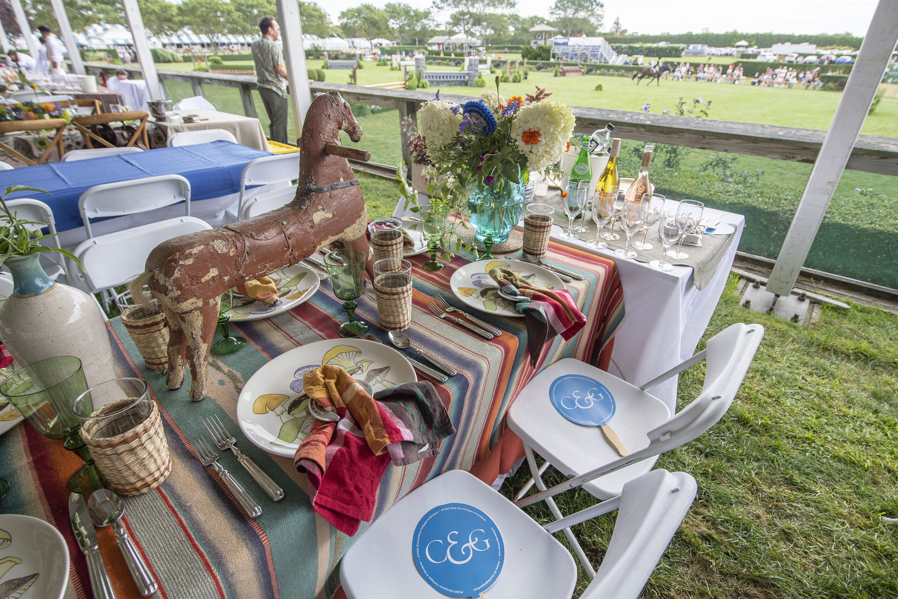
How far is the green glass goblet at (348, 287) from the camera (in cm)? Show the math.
Edges: (345, 248), (346, 337)
Real size ~ 19.6 cm
Size in the image = sqrt((346 - 345)**2 + (337 - 248)**2) = 89 px
Focal length ~ 420 px
Depth = focal length * real size / size in the image = 420 * 19.6 / 89 = 92.5 cm
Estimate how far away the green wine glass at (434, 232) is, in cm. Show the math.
Edges: (433, 201), (433, 271)
Real size ~ 20.7 cm
Size in the image = 271 - 201 = 70 px
Depth = focal length * real size / size in the image = 420 * 20.7 / 70 = 124.2 cm
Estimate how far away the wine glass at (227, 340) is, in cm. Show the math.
Edges: (231, 289), (217, 355)
Real size ~ 14.8 cm
Size in the image = sqrt((231 - 217)**2 + (355 - 289)**2) = 67 px
Depth = focal length * real size / size in the image = 420 * 14.8 / 67 = 92.8 cm
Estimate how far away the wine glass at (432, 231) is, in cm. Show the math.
Edges: (434, 201), (434, 271)
Real size ~ 20.5 cm
Size in the image = 271 - 201 = 70 px
Depth = focal length * real size / size in the image = 420 * 20.5 / 70 = 123.0 cm
